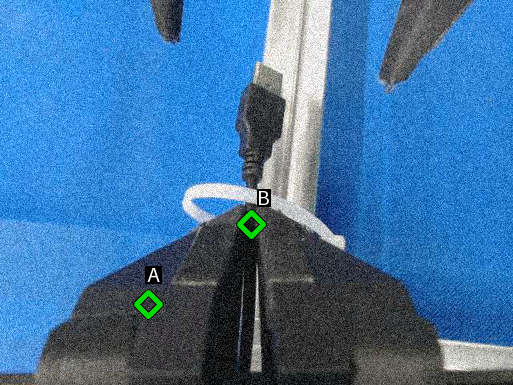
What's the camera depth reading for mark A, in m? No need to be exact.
0.08
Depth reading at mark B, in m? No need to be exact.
0.14
